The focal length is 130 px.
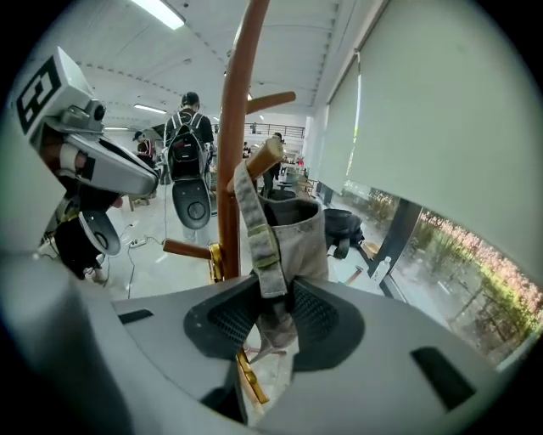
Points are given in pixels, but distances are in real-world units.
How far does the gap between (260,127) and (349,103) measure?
4.82 m

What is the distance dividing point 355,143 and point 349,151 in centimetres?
17.5

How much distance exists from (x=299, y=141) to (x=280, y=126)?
45.03 inches

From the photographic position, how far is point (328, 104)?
2.96m

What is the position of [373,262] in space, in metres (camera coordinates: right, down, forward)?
(0.684, 0.336, 0.687)

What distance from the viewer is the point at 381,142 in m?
0.73

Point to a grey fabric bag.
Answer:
(298,231)

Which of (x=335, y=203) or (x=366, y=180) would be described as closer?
(x=366, y=180)

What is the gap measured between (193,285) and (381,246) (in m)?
1.66

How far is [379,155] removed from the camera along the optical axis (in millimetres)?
762

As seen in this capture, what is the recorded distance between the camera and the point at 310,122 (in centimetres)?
485.7

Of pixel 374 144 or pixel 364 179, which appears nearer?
pixel 374 144

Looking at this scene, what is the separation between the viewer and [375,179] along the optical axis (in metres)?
0.82

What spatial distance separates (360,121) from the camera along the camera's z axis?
107.3 cm

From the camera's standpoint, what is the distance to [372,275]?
0.61m

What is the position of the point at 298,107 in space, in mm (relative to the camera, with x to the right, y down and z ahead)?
(1133, -4394, 4419)

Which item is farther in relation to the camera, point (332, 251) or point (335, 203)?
point (335, 203)

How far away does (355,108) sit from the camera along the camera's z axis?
45.49 inches
